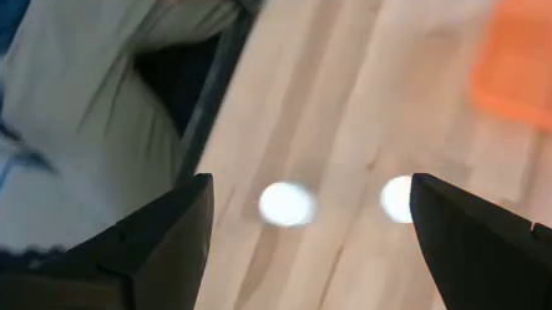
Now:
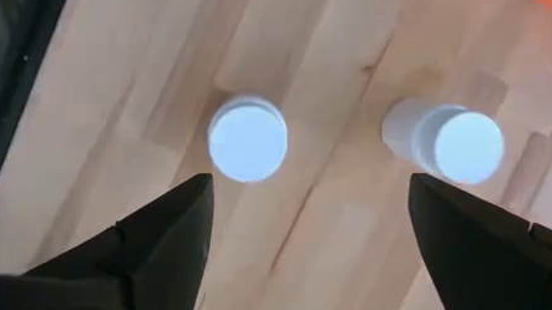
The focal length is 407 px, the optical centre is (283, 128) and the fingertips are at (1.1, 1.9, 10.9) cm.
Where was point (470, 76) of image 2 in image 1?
[442, 164]
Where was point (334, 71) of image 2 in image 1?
[348, 171]
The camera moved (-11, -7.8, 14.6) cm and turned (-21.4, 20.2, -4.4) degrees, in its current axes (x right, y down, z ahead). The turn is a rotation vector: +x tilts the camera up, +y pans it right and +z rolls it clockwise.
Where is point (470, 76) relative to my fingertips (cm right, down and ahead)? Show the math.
In image 1: (442, 164)
Lens distortion: small
Corrected for the turn = (442, 164) rotated by (21.4, -20.2, 4.4) degrees = (295, 17)
Shift in x = 295 - 470 = -175 px
Pixels from centre = 295 - 283 = 12 px
Depth = (focal length * move right - pixels from centre * move ahead) / shift = (407 * (-11) - 12 * 14.6) / (-175) = (-4477 - 175.2) / (-175) = -4652.2 / (-175) = 26.6 cm
Right of the camera = (x - centre x) * depth / focal length = (470 - 283) * 26.6 / 407 = 12.2 cm
Down from the camera = (y - centre y) * depth / focal length = (76 - 128) * 26.6 / 407 = -3.4 cm
Offset = (right, down, depth) - fingertips = (12.2, -3.4, 26.6) - (1.1, 1.9, 10.9) = (11.1, -5.3, 15.7) cm
Between the fingers? no
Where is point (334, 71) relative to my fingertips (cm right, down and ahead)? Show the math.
In image 1: (348, 171)
Lens distortion: small
Corrected for the turn = (348, 171) rotated by (21.4, -20.2, 4.4) degrees = (204, 14)
Shift in x = 204 - 334 = -130 px
Pixels from centre = 204 - 283 = -79 px
Depth = (focal length * move right - pixels from centre * move ahead) / shift = (407 * (-11) - (-79) * 14.6) / (-130) = (-4477 - (-1153.4)) / (-130) = -3323.6 / (-130) = 25.6 cm
Right of the camera = (x - centre x) * depth / focal length = (334 - 283) * 25.6 / 407 = 3.2 cm
Down from the camera = (y - centre y) * depth / focal length = (71 - 128) * 25.6 / 407 = -3.6 cm
Offset = (right, down, depth) - fingertips = (3.2, -3.6, 25.6) - (1.1, 1.9, 10.9) = (2.1, -5.5, 14.7) cm
Between the fingers? no
